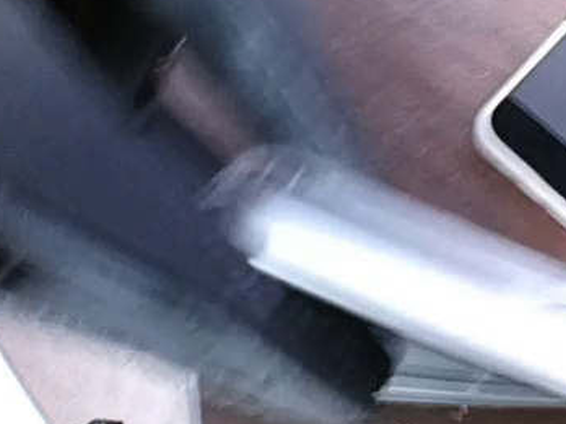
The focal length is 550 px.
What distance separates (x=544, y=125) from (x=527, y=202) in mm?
33

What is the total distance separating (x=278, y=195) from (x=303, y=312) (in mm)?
14

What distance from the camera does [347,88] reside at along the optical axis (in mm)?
241

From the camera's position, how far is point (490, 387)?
0.223 ft

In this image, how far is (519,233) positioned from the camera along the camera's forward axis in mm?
208

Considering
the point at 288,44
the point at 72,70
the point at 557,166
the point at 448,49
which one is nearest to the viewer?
the point at 72,70

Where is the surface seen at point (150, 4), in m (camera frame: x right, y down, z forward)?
(-0.020, -0.030, 0.075)

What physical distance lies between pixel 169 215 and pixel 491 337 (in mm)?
39

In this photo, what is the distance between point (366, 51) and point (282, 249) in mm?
202

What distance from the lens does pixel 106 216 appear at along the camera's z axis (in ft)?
0.17

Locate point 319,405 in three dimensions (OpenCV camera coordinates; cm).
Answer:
(0.5, 2.7, 7.3)

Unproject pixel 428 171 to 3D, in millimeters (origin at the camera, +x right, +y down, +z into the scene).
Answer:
(60, -17, 222)

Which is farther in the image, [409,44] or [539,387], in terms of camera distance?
[409,44]

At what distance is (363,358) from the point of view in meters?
0.07

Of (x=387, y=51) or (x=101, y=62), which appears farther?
(x=387, y=51)

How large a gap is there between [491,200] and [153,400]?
0.16 meters

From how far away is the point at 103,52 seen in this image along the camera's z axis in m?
0.09

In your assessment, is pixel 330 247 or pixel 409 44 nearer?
pixel 330 247

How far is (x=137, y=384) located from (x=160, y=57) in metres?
0.16

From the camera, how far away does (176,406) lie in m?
0.21

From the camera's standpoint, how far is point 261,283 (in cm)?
6.2

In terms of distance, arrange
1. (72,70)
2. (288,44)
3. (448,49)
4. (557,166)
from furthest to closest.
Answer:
(448,49) > (557,166) > (288,44) > (72,70)

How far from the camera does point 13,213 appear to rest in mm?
46
